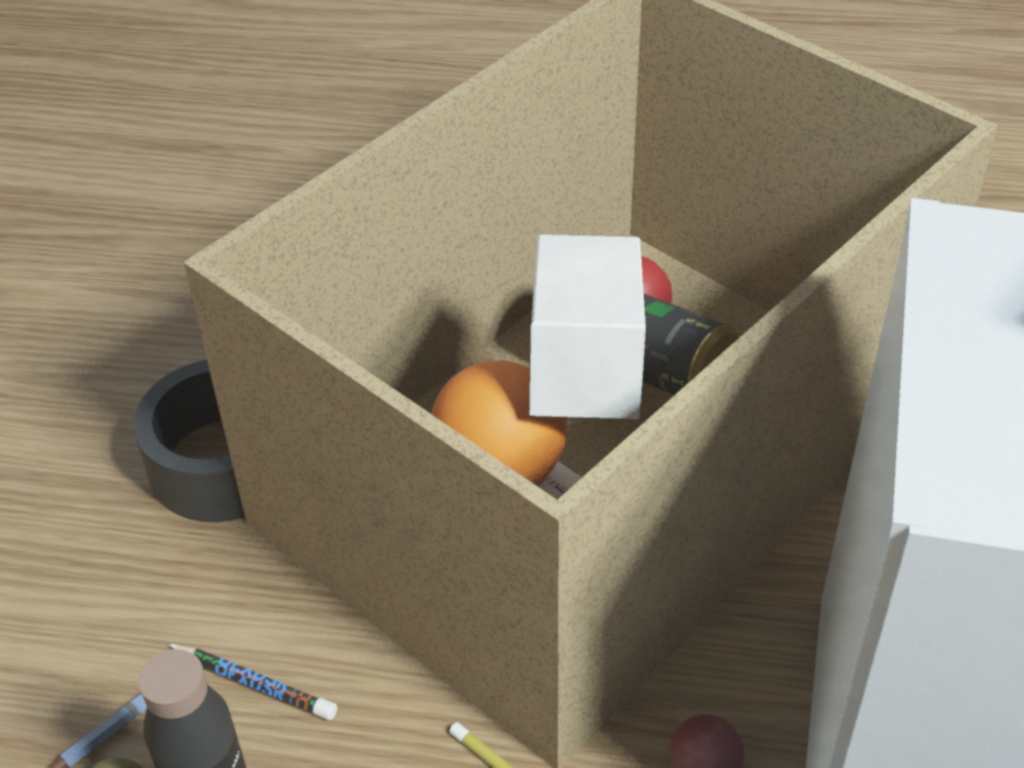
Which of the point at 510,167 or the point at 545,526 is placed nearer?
the point at 545,526

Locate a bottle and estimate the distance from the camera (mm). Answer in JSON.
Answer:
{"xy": [186, 715], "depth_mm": 697}

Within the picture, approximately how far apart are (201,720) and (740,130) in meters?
0.516

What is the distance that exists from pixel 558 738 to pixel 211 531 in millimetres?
275

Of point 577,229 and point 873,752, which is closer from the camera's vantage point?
point 873,752

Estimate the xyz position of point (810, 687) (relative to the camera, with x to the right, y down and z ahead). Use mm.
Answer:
(170, 173, 839)

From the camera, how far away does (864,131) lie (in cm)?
89.7

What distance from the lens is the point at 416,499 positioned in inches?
28.98

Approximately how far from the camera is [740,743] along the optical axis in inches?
30.78

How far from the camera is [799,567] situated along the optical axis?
89.7cm

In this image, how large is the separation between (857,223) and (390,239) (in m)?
0.300

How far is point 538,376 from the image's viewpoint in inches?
29.82

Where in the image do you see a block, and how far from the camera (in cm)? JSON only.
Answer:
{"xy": [587, 327], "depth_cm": 74.1}

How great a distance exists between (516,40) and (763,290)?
39.0 centimetres

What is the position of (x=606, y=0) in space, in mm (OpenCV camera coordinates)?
(60, -244, 936)

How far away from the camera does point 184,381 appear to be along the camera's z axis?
37.51 inches

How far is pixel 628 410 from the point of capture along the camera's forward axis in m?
0.766

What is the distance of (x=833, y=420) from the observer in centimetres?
87.3

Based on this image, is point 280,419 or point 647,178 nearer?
point 280,419
